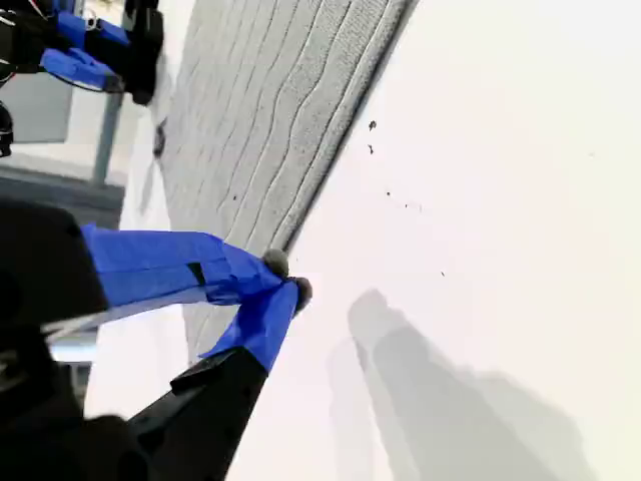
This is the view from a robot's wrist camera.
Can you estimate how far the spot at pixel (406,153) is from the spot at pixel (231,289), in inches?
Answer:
2.8 inches
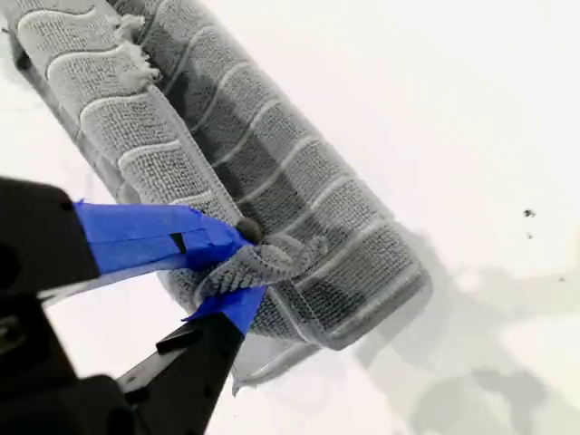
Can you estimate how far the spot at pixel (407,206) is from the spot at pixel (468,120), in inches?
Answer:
1.7 inches
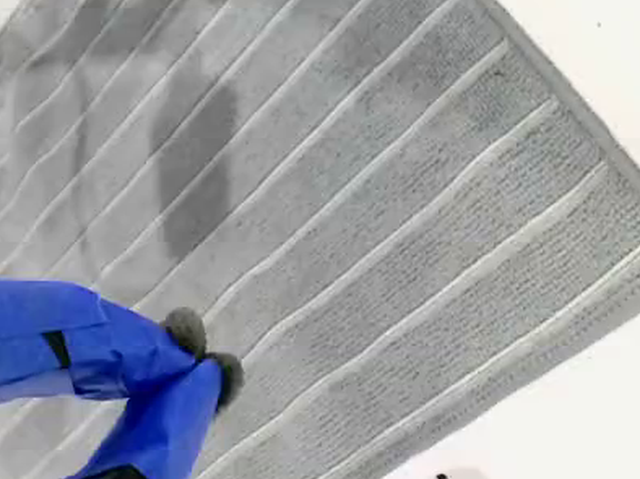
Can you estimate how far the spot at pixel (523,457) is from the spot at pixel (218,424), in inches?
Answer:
4.4 inches
